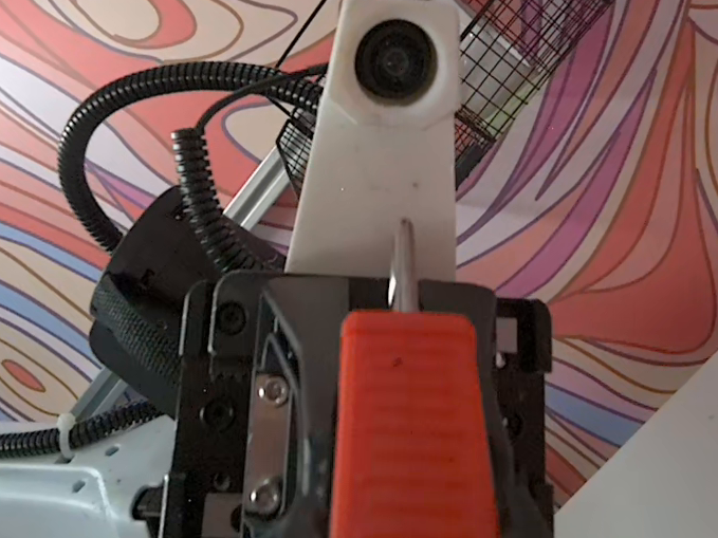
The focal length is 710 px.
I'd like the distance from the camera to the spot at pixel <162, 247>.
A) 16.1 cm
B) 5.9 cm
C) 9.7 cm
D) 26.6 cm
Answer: D
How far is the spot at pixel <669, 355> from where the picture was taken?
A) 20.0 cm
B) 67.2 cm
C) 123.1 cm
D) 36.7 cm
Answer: B
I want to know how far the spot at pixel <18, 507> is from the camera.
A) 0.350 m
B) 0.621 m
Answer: A
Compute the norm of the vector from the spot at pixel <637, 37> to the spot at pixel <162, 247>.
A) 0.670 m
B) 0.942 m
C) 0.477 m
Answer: C
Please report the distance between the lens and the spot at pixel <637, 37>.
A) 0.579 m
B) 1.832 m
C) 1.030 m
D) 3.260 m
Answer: A
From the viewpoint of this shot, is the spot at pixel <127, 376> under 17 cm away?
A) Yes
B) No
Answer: B
